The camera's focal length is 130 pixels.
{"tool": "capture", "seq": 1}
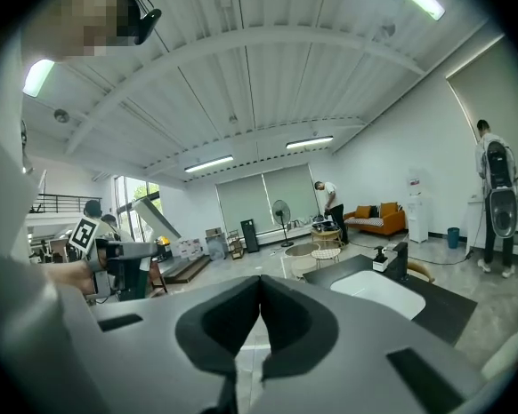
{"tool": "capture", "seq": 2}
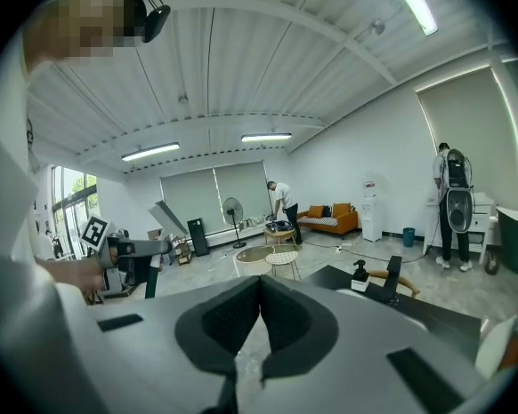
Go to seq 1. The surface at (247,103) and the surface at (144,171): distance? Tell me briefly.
Estimated: 2.80 m.
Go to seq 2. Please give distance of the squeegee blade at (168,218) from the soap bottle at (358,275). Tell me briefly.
I'd say 0.67 m.
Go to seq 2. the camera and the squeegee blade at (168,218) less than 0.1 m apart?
No
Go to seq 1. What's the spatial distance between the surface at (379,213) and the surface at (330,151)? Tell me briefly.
Straight line: 2.81 m.
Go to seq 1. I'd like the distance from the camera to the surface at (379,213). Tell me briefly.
Depth: 2.69 m.
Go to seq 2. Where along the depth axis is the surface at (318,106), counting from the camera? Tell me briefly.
Roughly 2.22 m from the viewpoint.
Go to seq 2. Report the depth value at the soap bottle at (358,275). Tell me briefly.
0.44 m.
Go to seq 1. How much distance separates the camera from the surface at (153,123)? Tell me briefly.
Estimated at 1.52 m.
